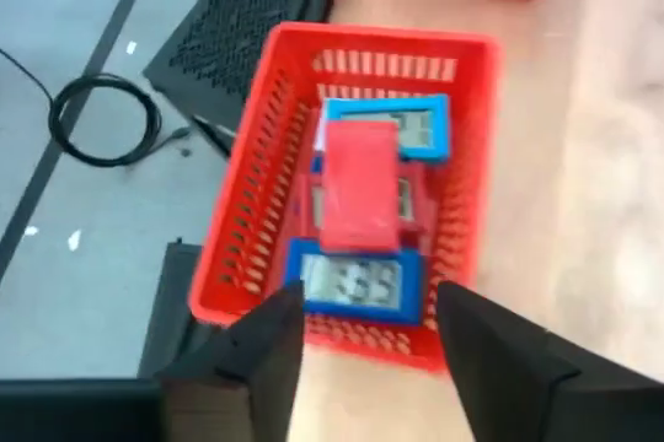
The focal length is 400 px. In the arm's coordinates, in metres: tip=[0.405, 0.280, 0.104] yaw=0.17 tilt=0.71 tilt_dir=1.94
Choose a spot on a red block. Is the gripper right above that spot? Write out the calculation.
Red block: pixel (360, 225)
Spot straight below the gripper: (383, 321)
Gap right in the picture ≈ -0.007 m
Gap up in the picture ≈ 0.037 m
Picture right, in the arm's axes = (cos(yaw), sin(yaw)) = (cos(0.17), sin(0.17)) = (0.986, 0.169)
Picture up, in the arm's axes = (-sin(yaw), cos(yaw)) = (-0.169, 0.986)
Move = gap right × picture right + gap up × picture up = -0.007 × (0.986, 0.169) + 0.037 × (-0.169, 0.986) = (-0.013, 0.035) m
New position = tip + move = (0.405, 0.280) + (-0.013, 0.035) = (0.392, 0.315) m
Length of the move = √((-0.013)² + 0.035²) = 0.037 m
Lined up (within 0.02 m)? 0.037 ≥ 0.02, so no
